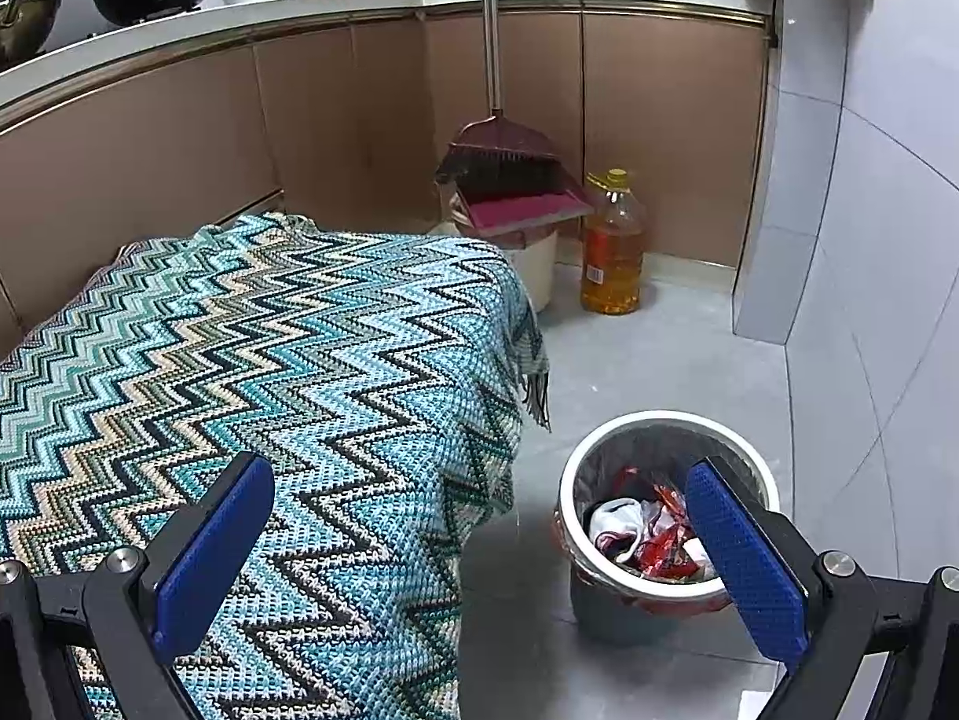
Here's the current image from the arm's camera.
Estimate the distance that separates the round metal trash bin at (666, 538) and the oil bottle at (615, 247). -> Around 748 millimeters.
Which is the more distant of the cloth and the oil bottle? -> The oil bottle.
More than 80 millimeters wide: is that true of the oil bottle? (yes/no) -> Yes.
